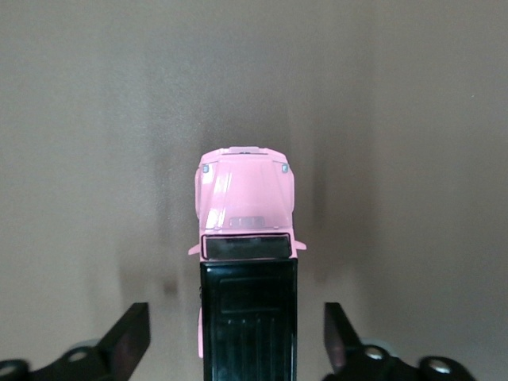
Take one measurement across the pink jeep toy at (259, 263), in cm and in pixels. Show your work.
Physical size ≈ 4.0 cm
Edges: (201, 263), (296, 263)
Apparent size = 296 - 201 = 95 px
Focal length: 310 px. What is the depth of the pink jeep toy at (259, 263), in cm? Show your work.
Distance = focal length · physical size / apparent size = 310 · 4.0 / 95 = 13.1 cm
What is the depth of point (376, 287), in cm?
18.3
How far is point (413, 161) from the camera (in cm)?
17.7
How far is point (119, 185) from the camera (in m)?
0.163
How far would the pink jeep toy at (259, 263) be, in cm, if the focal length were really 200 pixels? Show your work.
Distance = focal length · physical size / apparent size = 200 · 4.0 / 95 = 8.4 cm
